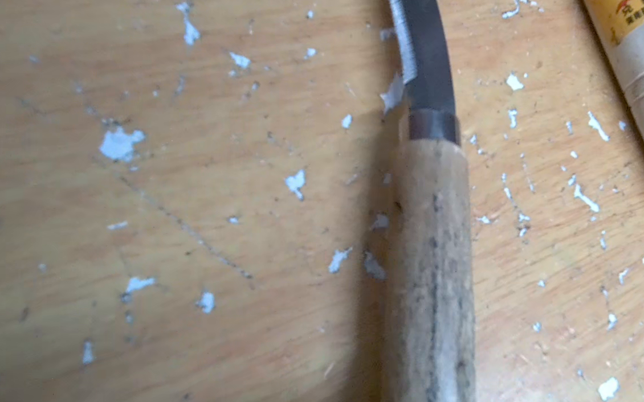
Q1. The surface at (101, 18) further away than the surface at (432, 252)?
A1. yes

Q2. Which is the more distant of the surface at (382, 31) and the surface at (101, 338)?
A2. surface at (382, 31)

Q3. In this picture, how far from the camera is the surface at (385, 144) (cm)? Just the number.
A3. 11.6

Q4. What distance is the surface at (365, 235) from the camera at (cm)? Just the number.
A4. 10.7

Q5. What is the depth value of the surface at (34, 102) (cm)? Just the number.
A5. 10.9

